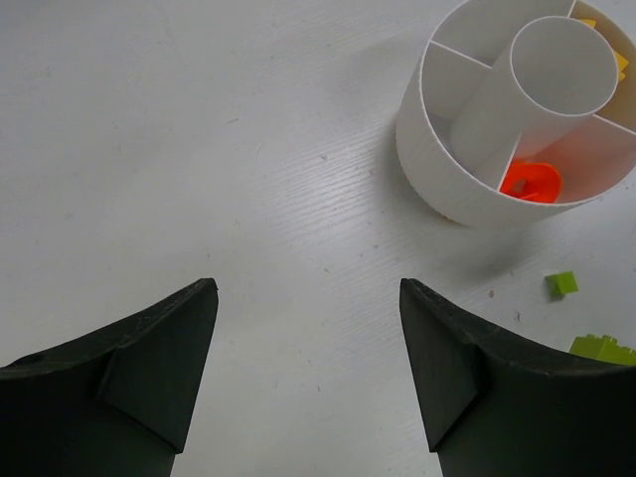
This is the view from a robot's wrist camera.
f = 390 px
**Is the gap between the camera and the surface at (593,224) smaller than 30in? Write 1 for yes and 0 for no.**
1

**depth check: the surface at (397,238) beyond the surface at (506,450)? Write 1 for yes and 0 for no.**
1

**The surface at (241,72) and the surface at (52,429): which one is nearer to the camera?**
the surface at (52,429)

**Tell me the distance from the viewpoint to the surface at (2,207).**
approx. 11.9in

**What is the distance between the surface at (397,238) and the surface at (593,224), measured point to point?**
approx. 6.6in

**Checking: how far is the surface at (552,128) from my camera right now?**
approx. 8.5in

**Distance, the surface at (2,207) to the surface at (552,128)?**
approx. 15.4in

